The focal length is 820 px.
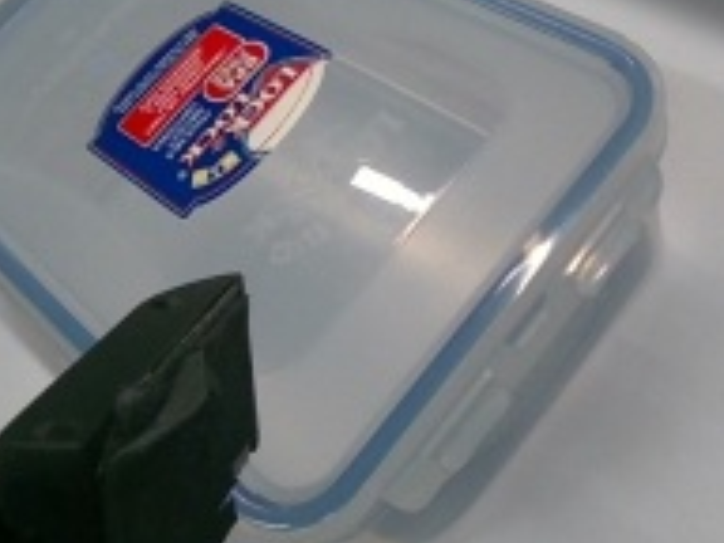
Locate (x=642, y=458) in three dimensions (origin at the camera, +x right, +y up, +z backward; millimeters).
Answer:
(69, -46, -194)

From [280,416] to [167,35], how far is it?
113 mm

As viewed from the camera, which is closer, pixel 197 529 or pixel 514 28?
pixel 197 529

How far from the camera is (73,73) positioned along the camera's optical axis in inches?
8.99

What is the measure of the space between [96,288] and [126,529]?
0.417ft

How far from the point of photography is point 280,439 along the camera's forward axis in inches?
6.10

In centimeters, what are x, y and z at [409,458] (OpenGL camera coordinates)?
(0.9, -3.4, -14.8)

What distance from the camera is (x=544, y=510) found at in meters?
0.20

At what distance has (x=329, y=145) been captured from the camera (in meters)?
0.18

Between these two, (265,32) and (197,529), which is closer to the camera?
(197,529)

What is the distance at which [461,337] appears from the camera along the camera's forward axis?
0.492 feet

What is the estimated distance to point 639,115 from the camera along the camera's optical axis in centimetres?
15.7

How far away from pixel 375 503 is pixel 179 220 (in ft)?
0.26

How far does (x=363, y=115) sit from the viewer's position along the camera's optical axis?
7.15 inches

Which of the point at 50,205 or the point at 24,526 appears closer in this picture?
the point at 24,526

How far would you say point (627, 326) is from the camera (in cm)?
21.1

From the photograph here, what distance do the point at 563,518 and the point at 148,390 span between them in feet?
0.48

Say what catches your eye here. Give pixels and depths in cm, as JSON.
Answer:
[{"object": "box", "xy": [273, 179], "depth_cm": 18.3}]
